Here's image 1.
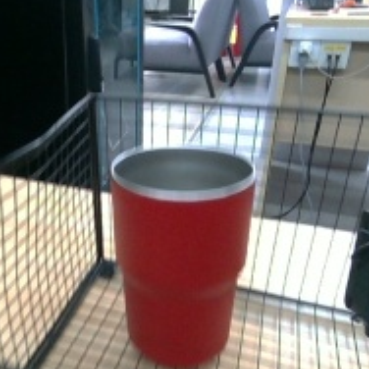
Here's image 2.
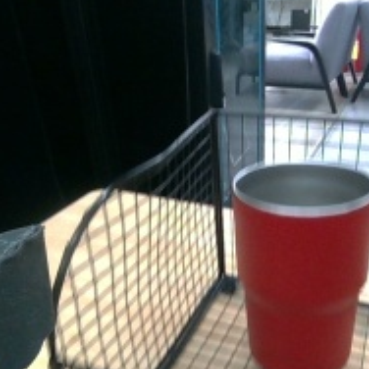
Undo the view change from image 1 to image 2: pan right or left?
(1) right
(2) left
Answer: 1
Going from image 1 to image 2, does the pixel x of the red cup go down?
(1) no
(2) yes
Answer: 1
